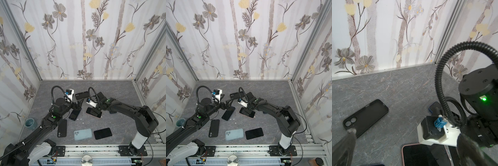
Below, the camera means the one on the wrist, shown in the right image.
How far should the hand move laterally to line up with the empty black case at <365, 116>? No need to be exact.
left: 14 cm
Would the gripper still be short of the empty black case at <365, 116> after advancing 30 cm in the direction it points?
no
